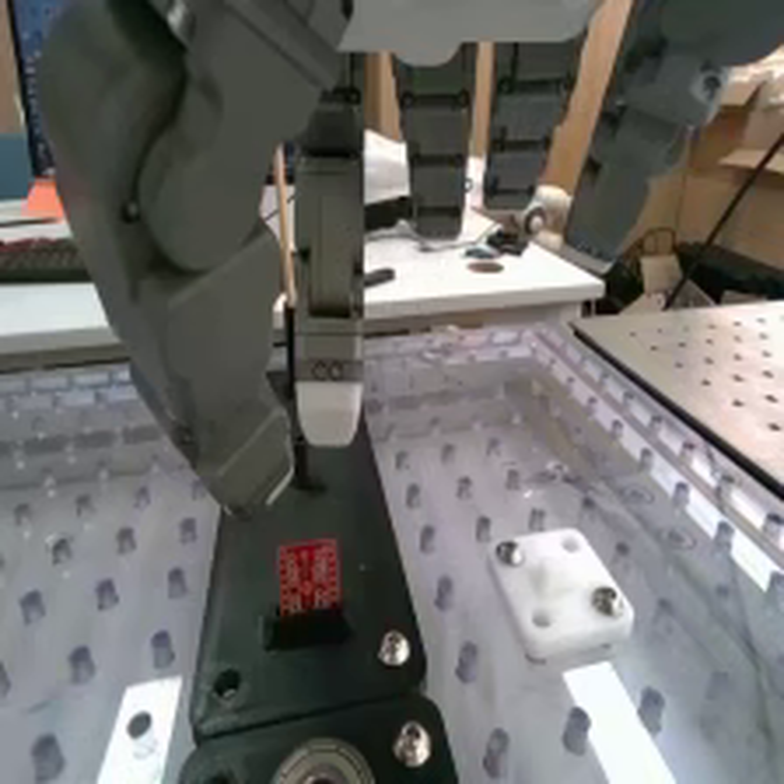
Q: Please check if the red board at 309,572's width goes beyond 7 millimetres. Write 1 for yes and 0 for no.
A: 1
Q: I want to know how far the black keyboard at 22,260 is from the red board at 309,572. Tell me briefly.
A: Estimated: 873 millimetres.
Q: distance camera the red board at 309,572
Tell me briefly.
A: 153 millimetres from the camera.
